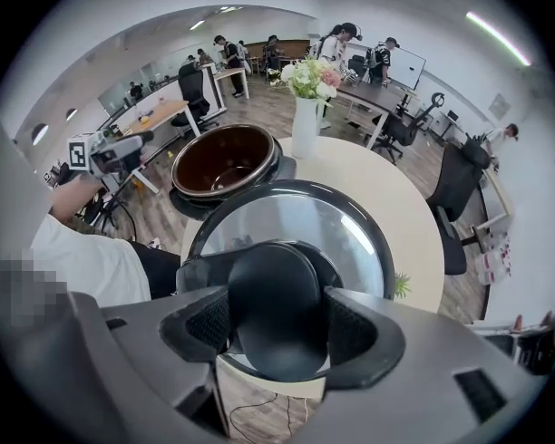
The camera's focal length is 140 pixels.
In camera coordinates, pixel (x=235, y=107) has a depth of 95.9in.
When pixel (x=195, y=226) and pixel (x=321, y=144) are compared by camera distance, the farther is pixel (x=321, y=144).
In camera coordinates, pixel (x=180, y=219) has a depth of 51.1in.
